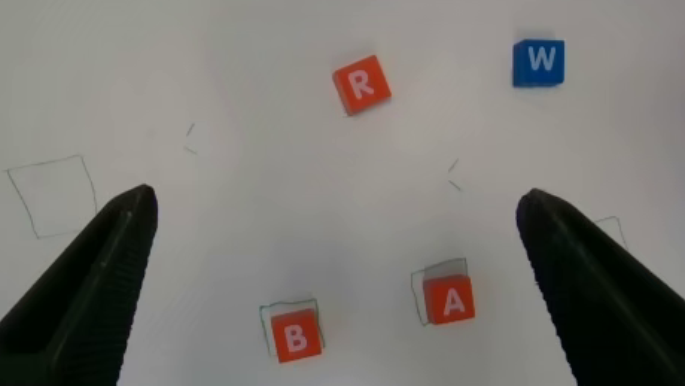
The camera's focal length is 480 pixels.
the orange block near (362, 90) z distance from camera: 31.7 cm.
